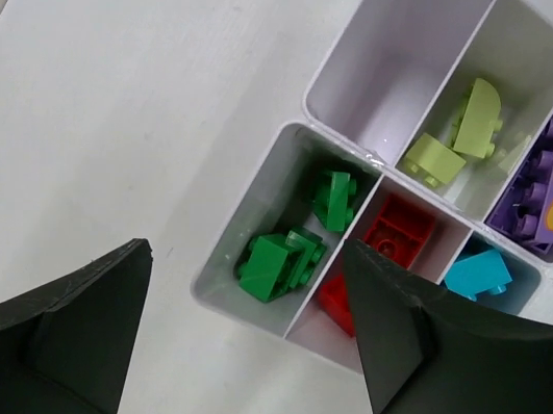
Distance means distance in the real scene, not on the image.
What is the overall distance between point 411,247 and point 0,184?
36.2 cm

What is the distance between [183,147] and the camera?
13.03 inches

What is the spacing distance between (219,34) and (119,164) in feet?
0.45

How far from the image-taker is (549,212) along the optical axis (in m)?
0.19

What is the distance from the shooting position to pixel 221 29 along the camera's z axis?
32.6cm

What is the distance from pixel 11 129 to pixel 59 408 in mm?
364

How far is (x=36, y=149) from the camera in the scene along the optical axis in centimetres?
35.9

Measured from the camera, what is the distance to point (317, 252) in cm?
25.4

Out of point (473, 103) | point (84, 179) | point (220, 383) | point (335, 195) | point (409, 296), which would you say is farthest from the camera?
point (84, 179)

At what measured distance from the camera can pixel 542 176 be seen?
200 millimetres

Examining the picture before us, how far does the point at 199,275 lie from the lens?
7.26 inches

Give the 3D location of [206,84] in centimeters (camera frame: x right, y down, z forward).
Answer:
(-5.7, -9.9, 32.8)

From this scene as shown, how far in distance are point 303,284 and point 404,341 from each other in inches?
6.88

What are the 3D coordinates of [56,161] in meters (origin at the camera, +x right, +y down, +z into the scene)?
(-0.197, -0.041, 0.355)

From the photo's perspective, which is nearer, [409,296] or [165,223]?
[409,296]

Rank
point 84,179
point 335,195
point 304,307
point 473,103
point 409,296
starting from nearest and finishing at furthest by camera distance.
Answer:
point 409,296 → point 304,307 → point 335,195 → point 473,103 → point 84,179

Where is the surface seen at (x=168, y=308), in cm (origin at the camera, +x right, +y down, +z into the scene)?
(-8.9, 8.3, 33.2)

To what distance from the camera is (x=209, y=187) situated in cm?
32.6

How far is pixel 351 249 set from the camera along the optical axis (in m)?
0.14

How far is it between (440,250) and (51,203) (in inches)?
12.59

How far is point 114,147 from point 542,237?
0.31 m

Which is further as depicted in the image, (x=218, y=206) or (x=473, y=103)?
(x=218, y=206)

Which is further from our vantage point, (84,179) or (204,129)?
(84,179)
